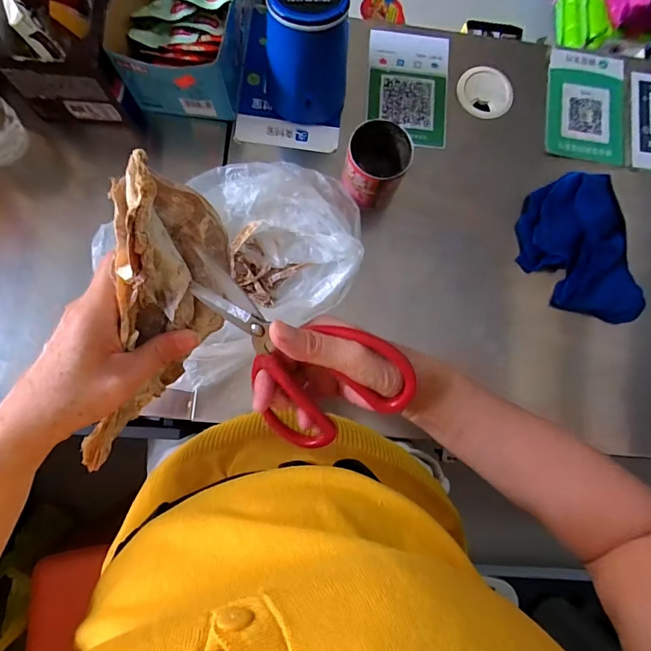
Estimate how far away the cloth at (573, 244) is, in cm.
44.7
